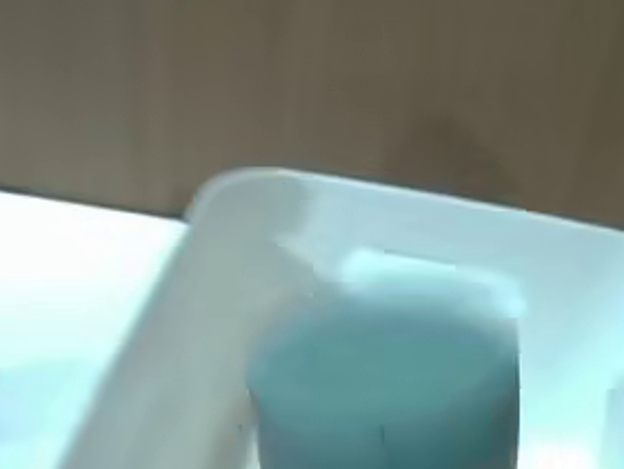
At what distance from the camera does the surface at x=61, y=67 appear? 19.2 in
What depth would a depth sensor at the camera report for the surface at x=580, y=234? 13.8 in
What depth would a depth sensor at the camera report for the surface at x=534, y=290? 14.4 in
